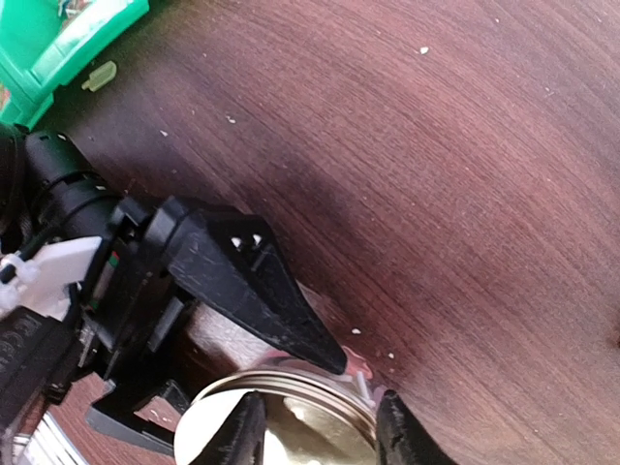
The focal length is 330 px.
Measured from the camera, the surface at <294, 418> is 10 cm away.
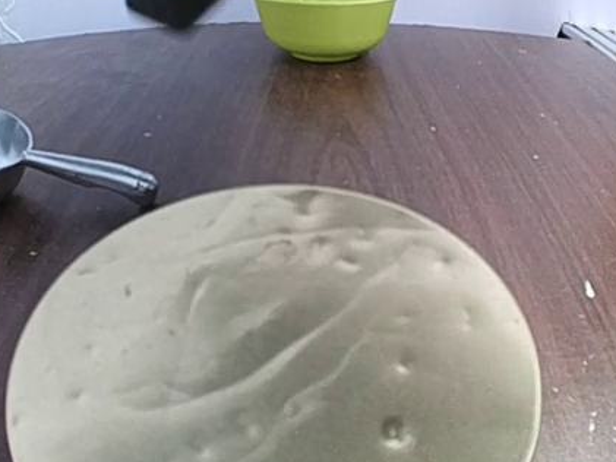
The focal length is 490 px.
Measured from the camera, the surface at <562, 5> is 49 cm away.
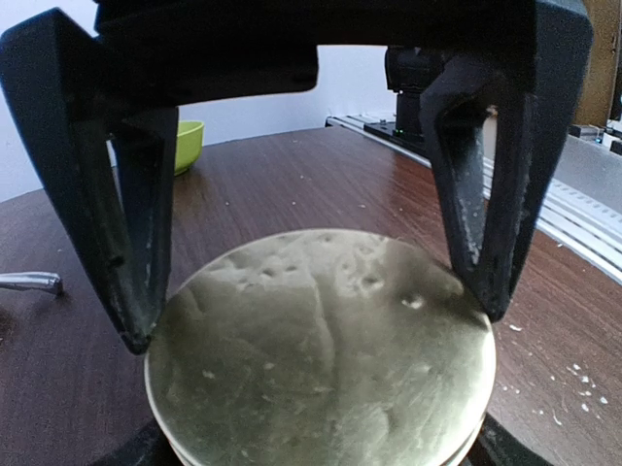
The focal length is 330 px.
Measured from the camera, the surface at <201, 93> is 9 cm away.
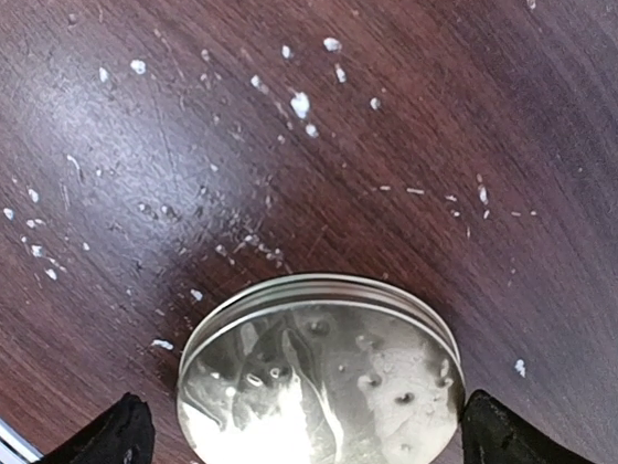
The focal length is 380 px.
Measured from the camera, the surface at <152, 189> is 9 cm away.
